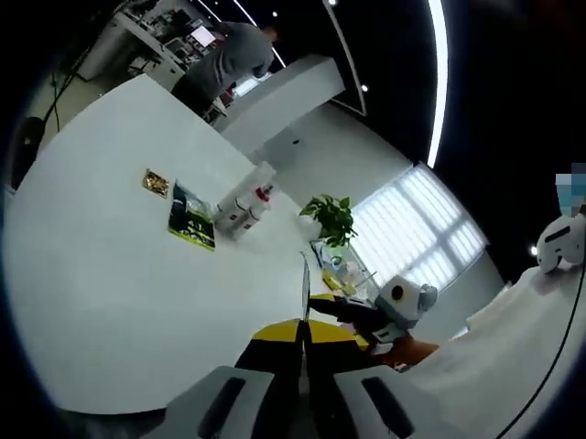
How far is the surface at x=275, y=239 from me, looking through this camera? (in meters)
Approx. 0.732 m
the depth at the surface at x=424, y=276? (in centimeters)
Approx. 218.4 cm
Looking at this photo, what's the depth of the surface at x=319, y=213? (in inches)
Approx. 51.3 in
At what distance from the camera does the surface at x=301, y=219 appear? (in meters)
Approx. 1.549 m
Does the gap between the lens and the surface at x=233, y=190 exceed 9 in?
Yes
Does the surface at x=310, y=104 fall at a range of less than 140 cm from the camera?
No
